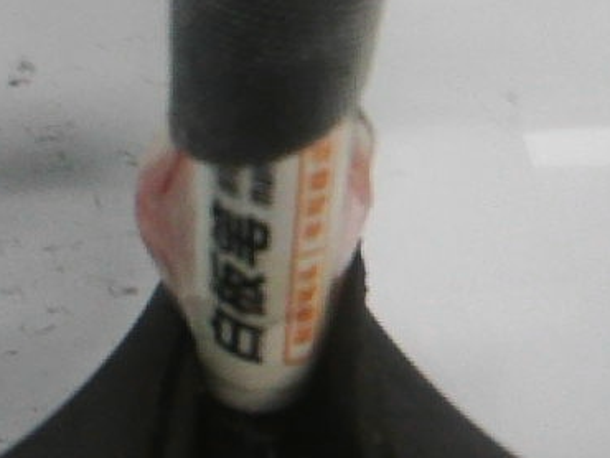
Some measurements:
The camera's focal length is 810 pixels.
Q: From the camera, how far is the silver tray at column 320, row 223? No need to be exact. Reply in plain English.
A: I can't find the silver tray in this picture.
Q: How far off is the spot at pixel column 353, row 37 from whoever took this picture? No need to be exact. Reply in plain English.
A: The spot at pixel column 353, row 37 appears at a camera distance of 4 inches.
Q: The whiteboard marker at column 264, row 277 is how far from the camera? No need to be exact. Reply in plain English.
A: From the lens, the whiteboard marker at column 264, row 277 is about 4 inches away.
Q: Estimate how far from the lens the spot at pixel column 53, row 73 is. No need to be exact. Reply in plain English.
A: Seen from the camera, the spot at pixel column 53, row 73 lies at a depth of 6 inches.
